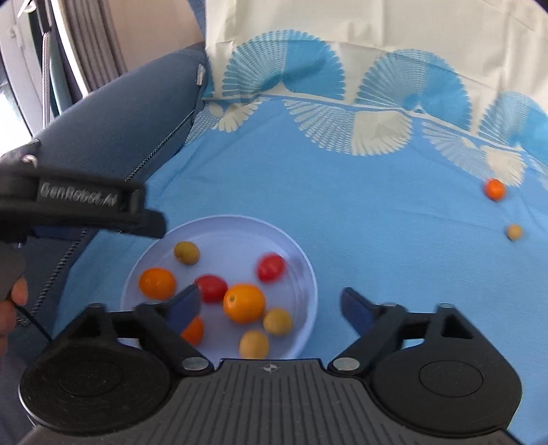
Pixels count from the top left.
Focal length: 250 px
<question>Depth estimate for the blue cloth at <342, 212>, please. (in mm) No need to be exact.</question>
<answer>The camera is 316 millimetres from the blue cloth at <342, 212>.</answer>
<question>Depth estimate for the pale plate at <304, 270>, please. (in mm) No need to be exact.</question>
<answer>The camera is 241 millimetres from the pale plate at <304, 270>.</answer>
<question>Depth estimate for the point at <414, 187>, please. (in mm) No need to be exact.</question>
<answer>The camera is 335 millimetres from the point at <414, 187>.</answer>
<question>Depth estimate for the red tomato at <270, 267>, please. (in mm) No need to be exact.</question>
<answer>The camera is 248 millimetres from the red tomato at <270, 267>.</answer>
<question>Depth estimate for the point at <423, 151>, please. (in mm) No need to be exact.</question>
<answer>The camera is 386 millimetres from the point at <423, 151>.</answer>
